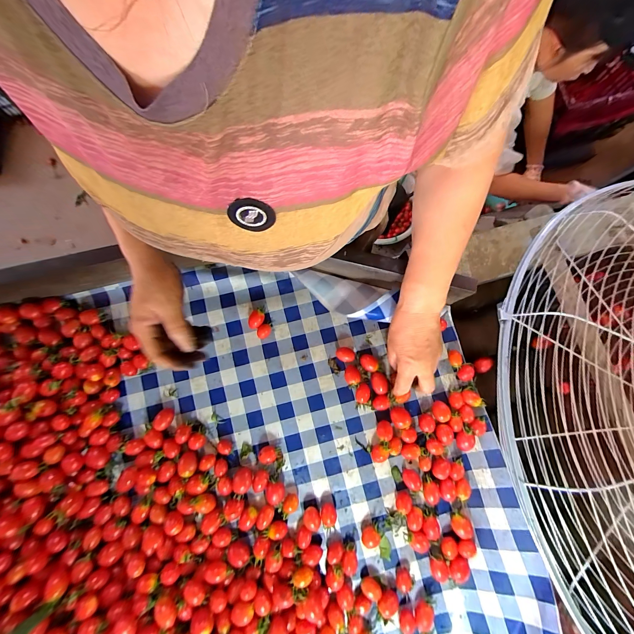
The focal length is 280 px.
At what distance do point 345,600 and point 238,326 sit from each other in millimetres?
420

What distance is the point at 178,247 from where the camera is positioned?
0.271 meters

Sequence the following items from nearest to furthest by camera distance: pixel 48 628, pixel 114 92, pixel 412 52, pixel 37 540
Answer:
pixel 412 52 < pixel 114 92 < pixel 48 628 < pixel 37 540

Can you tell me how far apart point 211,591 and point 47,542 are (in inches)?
8.91

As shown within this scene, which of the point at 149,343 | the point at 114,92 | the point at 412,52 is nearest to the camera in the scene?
the point at 412,52

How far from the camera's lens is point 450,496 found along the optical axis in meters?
0.419

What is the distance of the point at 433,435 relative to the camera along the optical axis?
1.420ft

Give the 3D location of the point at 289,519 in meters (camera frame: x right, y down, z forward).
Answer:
(-0.041, 0.303, 0.421)

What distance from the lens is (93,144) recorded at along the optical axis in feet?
0.658

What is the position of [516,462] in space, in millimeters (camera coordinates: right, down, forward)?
(289, 210, 408)

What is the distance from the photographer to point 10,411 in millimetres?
373

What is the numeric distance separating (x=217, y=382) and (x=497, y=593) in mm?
492

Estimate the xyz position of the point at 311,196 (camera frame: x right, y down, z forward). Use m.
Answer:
(-0.004, -0.086, 0.200)

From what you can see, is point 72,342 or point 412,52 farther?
point 72,342

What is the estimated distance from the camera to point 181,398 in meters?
0.445

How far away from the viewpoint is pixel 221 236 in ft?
0.803

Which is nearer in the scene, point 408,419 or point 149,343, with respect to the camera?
point 149,343

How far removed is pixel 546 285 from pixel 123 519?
2.463 ft

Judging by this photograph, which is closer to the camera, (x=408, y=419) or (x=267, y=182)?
(x=267, y=182)

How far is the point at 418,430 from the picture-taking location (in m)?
0.443

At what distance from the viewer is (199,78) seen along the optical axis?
15.3cm

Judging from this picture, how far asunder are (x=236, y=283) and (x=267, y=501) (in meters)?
0.336

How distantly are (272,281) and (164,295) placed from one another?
192 mm
